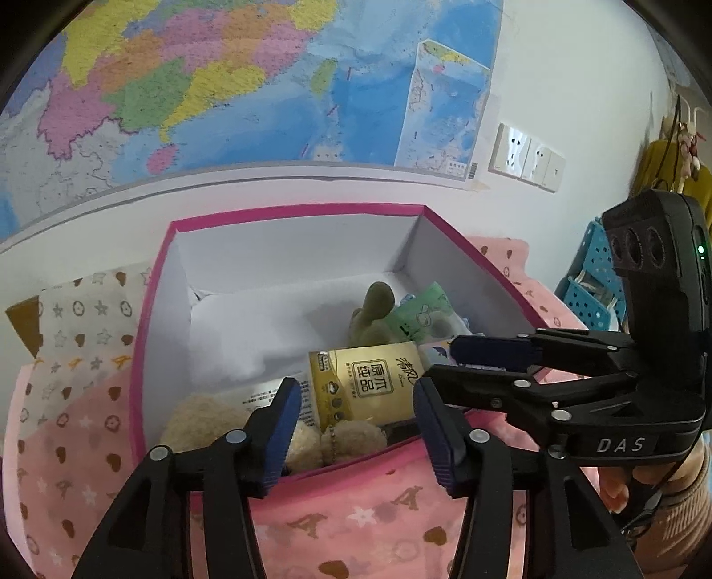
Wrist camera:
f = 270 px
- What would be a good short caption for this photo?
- Two black grippers reach towards a box of soft toys and packets below a colourful wall map.
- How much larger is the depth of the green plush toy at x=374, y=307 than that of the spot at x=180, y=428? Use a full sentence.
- The green plush toy at x=374, y=307 is farther from the camera than the spot at x=180, y=428 by 13.4 cm.
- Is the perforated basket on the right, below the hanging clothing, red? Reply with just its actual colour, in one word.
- Blue
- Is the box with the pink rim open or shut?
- Open at the top
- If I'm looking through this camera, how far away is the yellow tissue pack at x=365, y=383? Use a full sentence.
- The photo places the yellow tissue pack at x=365, y=383 at a depth of 15.5 cm.
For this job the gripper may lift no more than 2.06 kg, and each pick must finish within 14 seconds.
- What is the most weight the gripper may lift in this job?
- 2.06 kg
